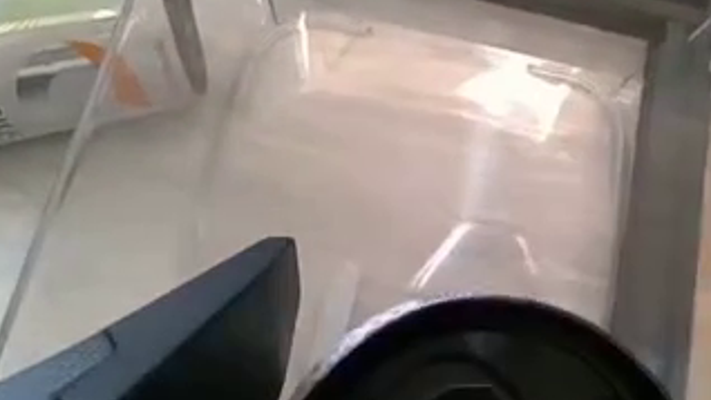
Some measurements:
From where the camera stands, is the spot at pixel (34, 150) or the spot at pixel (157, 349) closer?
the spot at pixel (157, 349)
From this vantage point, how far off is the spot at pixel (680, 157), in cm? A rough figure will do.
roughly 26cm
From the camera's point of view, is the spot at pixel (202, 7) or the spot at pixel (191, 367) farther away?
the spot at pixel (202, 7)
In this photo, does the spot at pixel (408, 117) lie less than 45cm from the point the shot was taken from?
yep
